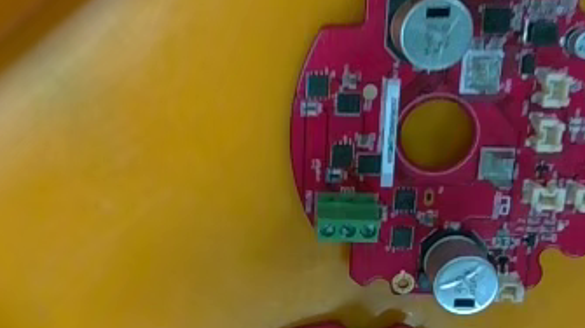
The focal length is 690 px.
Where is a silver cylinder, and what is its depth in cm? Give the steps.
Pixel: (460, 274)
Edges: (447, 237), (475, 310)
Apparent span = sqrt((475 - 447)^2 + (310 - 237)^2) = 78 px
Actual span: about 2.0 cm
Depth = focal length * actual span / apparent span = 690 * 2.0 / 78 = 17.7 cm
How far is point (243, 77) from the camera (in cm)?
17.5
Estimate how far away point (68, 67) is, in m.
0.171
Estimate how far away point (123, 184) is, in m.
0.182
